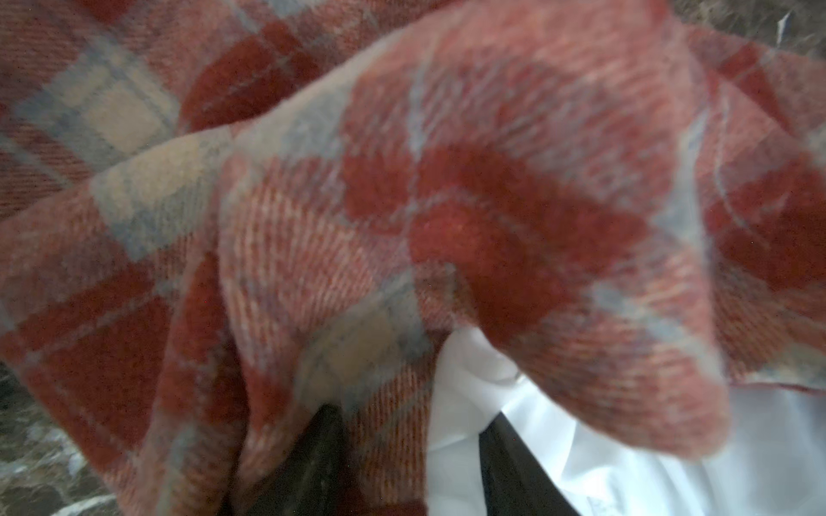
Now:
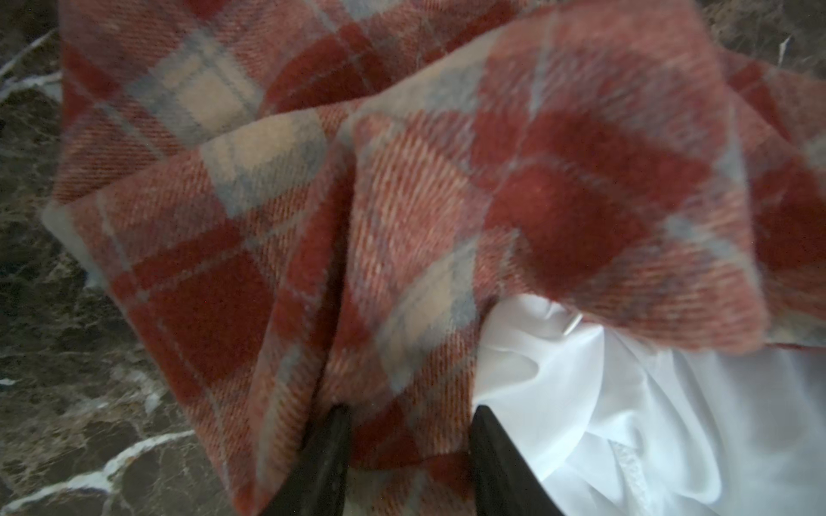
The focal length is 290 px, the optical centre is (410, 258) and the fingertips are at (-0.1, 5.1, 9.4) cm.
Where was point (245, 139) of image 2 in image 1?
[144, 168]
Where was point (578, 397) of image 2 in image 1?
[545, 448]
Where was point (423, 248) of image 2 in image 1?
[331, 294]
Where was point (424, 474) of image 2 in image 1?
out of view
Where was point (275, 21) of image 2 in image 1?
[189, 22]
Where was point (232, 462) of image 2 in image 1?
out of view
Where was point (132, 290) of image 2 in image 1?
[20, 352]
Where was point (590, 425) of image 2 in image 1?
[562, 479]
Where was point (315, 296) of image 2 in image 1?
[208, 364]
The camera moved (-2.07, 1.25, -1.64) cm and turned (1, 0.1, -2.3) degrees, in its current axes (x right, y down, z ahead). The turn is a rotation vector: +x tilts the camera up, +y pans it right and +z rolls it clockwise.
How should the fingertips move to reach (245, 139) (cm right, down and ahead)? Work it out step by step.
Same point in image 1: (144, 168)
Lens distortion: small
Without the rotation = (144, 168) rotated by (-1, -0.1, 2.3) degrees = (148, 163)
Shift in x = 148 − 245 = -97 px
Pixels from centre = 148 − 410 = -262 px
Depth = (focal length × move right − pixels from centre × move ahead) ÷ shift = (290 × (-2.07) − (-262) × (-1.64)) ÷ (-97) = (-600.3 − 429.68) ÷ (-97) = -1029.98 ÷ (-97) = 10.6 cm
Right of the camera ≈ -6.0 cm
Down from the camera ≈ -4.1 cm
Offset = (right, down, depth) − fingertips = (-6.0, -4.1, 10.6) − (-0.1, 5.1, 9.4) = (-5.9, -9.2, 1.2) cm
Would the fingertips close on that exact spot? no
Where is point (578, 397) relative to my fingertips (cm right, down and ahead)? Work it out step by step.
Same point in image 1: (545, 448)
Lens distortion: small
Without the rotation = (545, 448) rotated by (-1, -0.1, 2.3) degrees = (538, 461)
Shift in y = 461 − 397 = 64 px
Pixels from centre = 461 − 258 = 203 px
Depth = (focal length × move down − pixels from centre × move ahead) ÷ shift = (290 × 1.25 − 203 × (-1.64)) ÷ 64 = (362.5 − (-332.92)) ÷ 64 = 695.42 ÷ 64 = 10.9 cm
Right of the camera ≈ 6.4 cm
Down from the camera ≈ 4.9 cm
Offset = (right, down, depth) − fingertips = (6.4, 4.9, 10.9) − (-0.1, 5.1, 9.4) = (6.5, -0.2, 1.5) cm
Would the fingertips close on that exact spot? no
